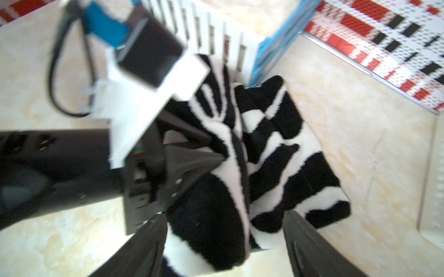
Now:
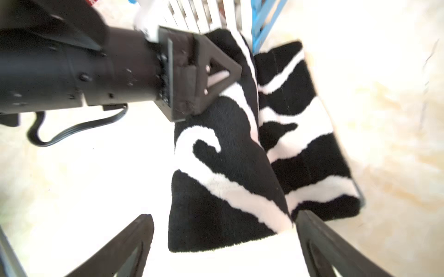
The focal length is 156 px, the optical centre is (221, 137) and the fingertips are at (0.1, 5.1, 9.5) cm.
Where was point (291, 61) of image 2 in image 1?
[278, 93]
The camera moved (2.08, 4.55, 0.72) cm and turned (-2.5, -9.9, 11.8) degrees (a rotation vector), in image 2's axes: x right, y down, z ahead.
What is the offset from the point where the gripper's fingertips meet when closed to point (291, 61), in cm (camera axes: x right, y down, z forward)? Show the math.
In image 1: (278, 93)
Lens distortion: small, but non-square pixels can throw off triangulation
Depth by eye ≈ 26.3 cm
Right of the camera ≈ 11.8 cm
Down from the camera ≈ -12.0 cm
From the fingertips = (right, down, depth) - fingertips = (11.8, -12.0, 26.3) - (0.1, 5.1, 9.5) = (11.7, -17.1, 16.8) cm
Between the fingers? no
